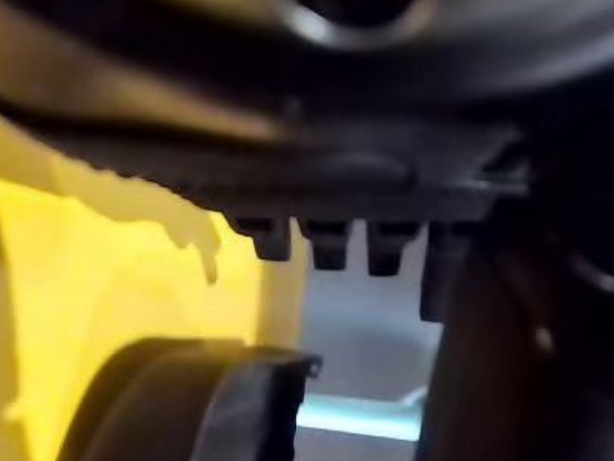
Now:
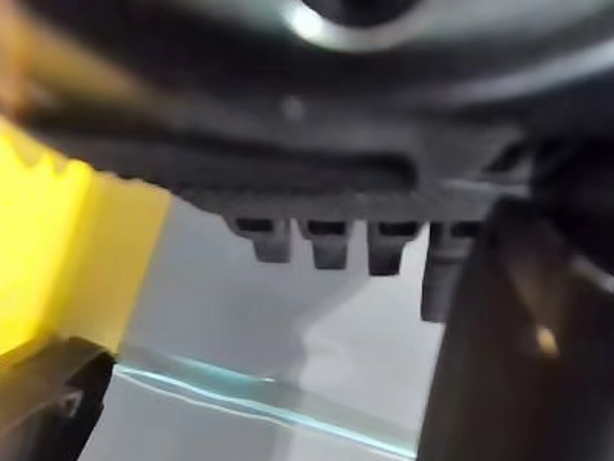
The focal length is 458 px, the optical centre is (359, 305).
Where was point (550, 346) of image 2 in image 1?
on the gripper
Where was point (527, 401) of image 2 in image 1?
on the gripper
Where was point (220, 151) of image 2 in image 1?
on the gripper
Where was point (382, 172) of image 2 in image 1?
on the gripper
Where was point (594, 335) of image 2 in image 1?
on the gripper
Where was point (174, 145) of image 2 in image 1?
on the gripper
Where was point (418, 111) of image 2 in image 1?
on the gripper
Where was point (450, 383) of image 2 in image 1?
on the gripper
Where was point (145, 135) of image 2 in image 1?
on the gripper
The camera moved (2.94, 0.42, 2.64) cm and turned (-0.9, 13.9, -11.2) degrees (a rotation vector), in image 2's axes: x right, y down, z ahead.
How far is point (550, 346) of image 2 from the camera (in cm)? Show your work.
Match in image 1: it moves with the camera, so can't triangulate
Estimated depth ~ 5.1 cm
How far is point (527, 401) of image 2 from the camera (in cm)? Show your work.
Match in image 1: it moves with the camera, so can't triangulate
Estimated depth ~ 5.2 cm
